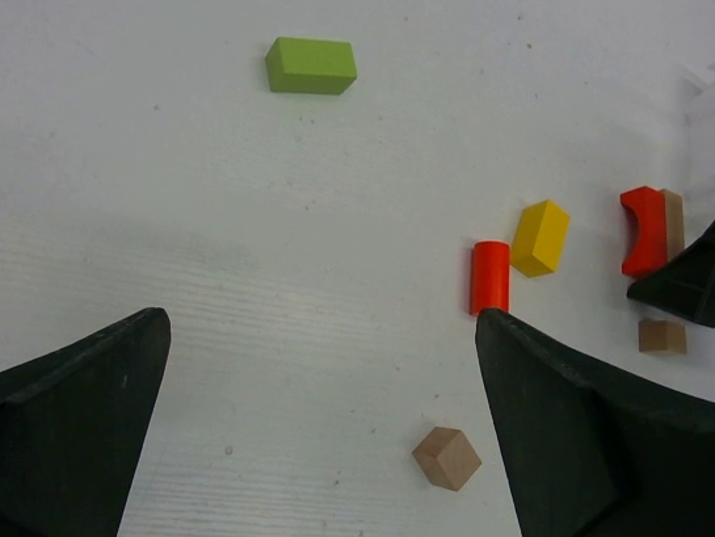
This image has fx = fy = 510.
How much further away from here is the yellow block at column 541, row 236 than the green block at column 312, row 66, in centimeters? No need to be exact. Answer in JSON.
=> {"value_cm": 6}
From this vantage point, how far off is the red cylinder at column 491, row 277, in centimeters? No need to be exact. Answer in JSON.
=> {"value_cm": 34}
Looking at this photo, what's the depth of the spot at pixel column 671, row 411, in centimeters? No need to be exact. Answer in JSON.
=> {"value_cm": 7}
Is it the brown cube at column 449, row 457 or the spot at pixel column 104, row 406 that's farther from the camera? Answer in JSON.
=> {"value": "brown cube at column 449, row 457"}
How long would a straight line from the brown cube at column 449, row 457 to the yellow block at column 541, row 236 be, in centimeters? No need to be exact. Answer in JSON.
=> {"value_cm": 16}
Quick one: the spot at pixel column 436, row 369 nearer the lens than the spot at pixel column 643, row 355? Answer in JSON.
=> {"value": true}
